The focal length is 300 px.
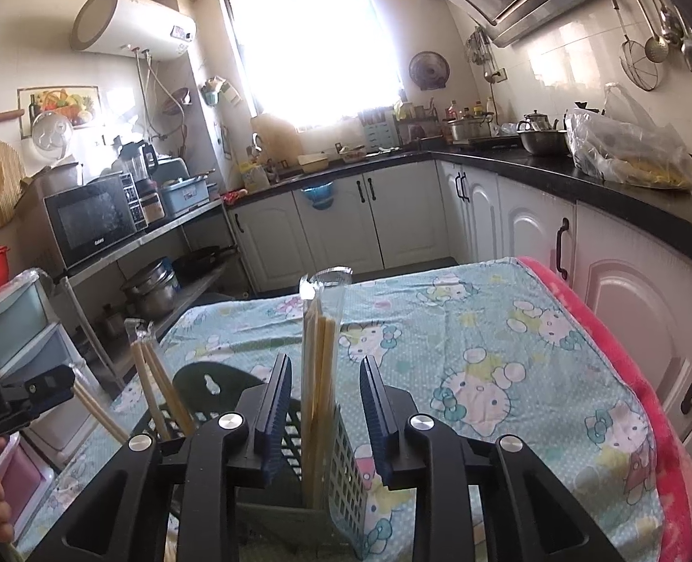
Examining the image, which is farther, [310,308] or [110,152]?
[110,152]

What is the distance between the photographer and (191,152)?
176.4 cm

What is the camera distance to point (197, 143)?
1.750 m

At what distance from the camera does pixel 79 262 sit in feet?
2.300

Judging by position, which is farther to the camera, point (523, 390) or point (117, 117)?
point (117, 117)

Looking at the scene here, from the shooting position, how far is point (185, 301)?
47.91 inches

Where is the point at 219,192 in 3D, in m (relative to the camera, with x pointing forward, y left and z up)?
(1.902, 0.863, 0.619)

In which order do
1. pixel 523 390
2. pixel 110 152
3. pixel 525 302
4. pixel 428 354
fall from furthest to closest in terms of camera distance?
pixel 110 152 > pixel 525 302 > pixel 428 354 > pixel 523 390

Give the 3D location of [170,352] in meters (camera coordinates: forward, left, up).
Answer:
(0.527, 0.354, -0.144)

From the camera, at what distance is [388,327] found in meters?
0.447

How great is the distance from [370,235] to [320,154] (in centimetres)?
67.3

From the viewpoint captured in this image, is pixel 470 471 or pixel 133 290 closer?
pixel 470 471

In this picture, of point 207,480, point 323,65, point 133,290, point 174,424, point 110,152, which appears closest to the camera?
point 207,480

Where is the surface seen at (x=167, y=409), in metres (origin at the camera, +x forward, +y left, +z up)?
(0.206, 0.150, -0.108)

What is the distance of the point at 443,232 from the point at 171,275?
143.4 centimetres

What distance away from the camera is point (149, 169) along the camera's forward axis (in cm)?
111.9

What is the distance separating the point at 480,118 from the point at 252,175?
1.465 m

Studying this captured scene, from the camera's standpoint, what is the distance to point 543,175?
0.460 m

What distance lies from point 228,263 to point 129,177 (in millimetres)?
784

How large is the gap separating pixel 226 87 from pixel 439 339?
233.6 centimetres

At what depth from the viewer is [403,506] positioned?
0.647 ft

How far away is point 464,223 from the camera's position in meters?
1.296

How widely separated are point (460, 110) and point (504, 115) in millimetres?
289
